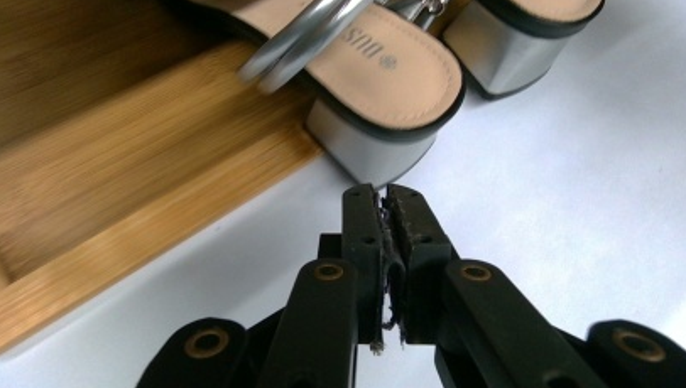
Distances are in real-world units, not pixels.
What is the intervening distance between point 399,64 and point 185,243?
0.123 metres

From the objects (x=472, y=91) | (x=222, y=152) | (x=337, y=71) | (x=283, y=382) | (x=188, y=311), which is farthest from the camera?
(x=472, y=91)

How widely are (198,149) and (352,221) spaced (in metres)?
0.121

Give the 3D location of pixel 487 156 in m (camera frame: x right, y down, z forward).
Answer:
(0.082, -0.021, 0.206)

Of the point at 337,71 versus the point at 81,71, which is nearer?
the point at 337,71

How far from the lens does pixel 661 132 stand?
0.751 ft

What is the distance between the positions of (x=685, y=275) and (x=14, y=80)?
0.364m

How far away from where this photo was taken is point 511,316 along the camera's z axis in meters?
0.060

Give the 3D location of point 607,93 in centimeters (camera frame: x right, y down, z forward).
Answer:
(17.1, -6.5, 23.3)

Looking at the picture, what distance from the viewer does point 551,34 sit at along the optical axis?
0.165 m

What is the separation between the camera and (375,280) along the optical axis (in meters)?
0.079

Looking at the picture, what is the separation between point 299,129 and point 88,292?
116 mm

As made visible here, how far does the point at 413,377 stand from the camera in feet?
0.540

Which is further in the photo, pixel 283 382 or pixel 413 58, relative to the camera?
pixel 413 58

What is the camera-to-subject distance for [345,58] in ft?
0.465

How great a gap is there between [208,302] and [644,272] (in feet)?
0.746

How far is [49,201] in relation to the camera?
0.537ft

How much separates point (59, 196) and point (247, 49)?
11.6 cm

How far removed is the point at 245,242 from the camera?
0.571 feet

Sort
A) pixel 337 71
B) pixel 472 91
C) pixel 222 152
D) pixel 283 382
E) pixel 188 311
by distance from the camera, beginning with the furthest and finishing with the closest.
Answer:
pixel 472 91
pixel 222 152
pixel 188 311
pixel 337 71
pixel 283 382

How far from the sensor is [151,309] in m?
0.160

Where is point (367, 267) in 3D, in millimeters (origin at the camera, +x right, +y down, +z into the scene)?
(5, 16, 79)

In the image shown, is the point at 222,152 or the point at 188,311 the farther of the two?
the point at 222,152
